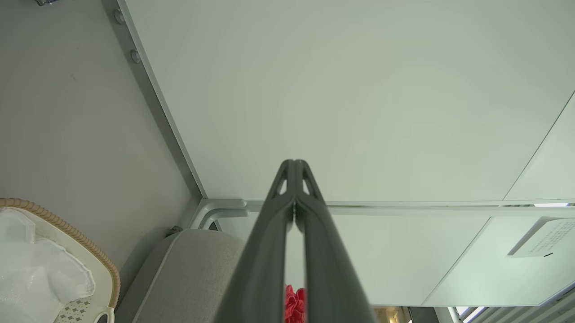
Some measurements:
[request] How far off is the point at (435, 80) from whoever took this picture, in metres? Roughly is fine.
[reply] 0.53 metres.
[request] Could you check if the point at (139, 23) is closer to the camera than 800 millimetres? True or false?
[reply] True.
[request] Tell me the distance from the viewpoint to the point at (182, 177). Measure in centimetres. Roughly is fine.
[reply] 82 centimetres.
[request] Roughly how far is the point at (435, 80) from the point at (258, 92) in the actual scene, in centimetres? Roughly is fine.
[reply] 44 centimetres.
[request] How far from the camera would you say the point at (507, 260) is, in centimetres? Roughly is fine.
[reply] 97 centimetres.
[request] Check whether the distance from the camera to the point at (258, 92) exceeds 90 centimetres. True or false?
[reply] False.
